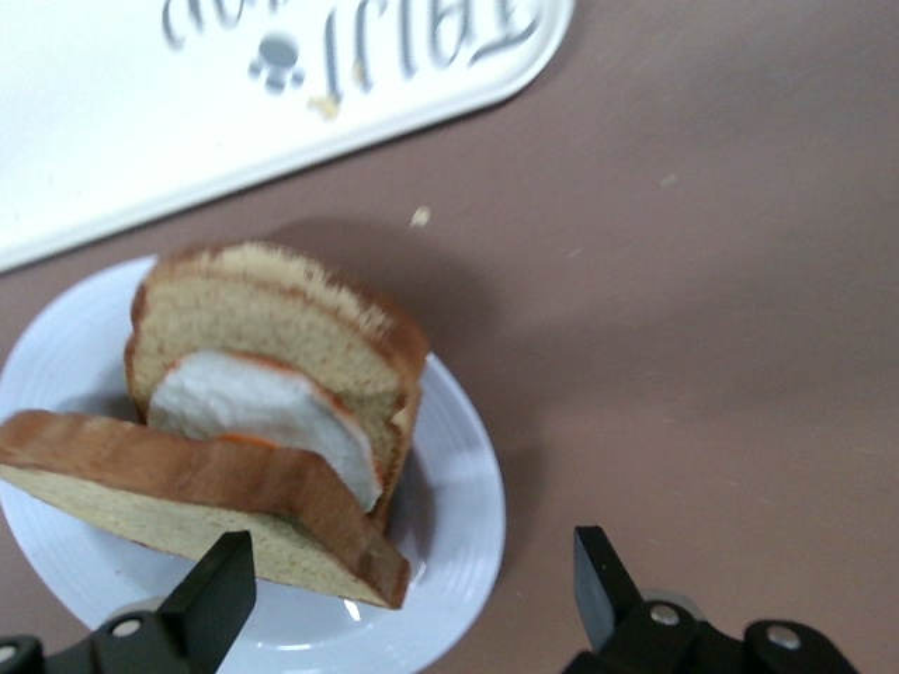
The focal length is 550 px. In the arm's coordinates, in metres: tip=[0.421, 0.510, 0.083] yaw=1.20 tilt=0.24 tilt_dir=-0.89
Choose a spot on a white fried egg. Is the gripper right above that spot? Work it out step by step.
White fried egg: at (260, 400)
Going straight down, the gripper lands at: (439, 451)
Offset right in the image ≈ -0.054 m
Offset up in the image ≈ 0.032 m
Image right, in the arm's axes = (cos(yaw), sin(yaw)) = (cos(1.20), sin(1.20)) = (0.362, 0.932)
Image up, in the arm's axes = (-sin(yaw), cos(yaw)) = (-0.932, 0.362)
Move = offset right × image right + offset up × image up = -0.054 × (0.362, 0.932) + 0.032 × (-0.932, 0.362) = (-0.049, -0.039) m
Target = tip + move = (0.421, 0.510) + (-0.049, -0.039) = (0.372, 0.471) m
Distance to move = √((-0.049)² + (-0.039)²) = 0.063 m
Lined up (within 0.02 m)? 0.063 ≥ 0.02, so no
